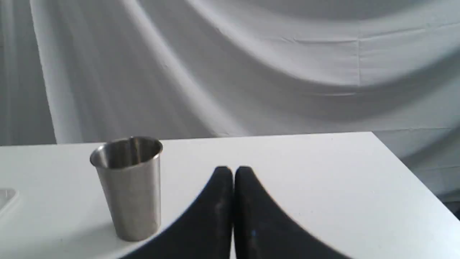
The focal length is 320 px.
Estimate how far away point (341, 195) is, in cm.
52.8
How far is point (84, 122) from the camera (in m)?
1.35
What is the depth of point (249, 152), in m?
0.67
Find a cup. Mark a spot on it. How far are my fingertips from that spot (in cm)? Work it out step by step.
Where the fingertips would meet: pixel (236, 192), depth: about 12.1 cm
Cup: pixel (125, 159), depth: about 46.0 cm
Forward = object depth - fingertip depth = 46.0 - 12.1 = 33.9 cm
Right of the fingertips: about -15.2 cm
Down from the fingertips: about 2.7 cm
Total distance = sqrt(forward^2 + right^2 + down^2) = sqrt(33.9^2 + (-15.2)^2 + 2.7^2) = 37.2 cm
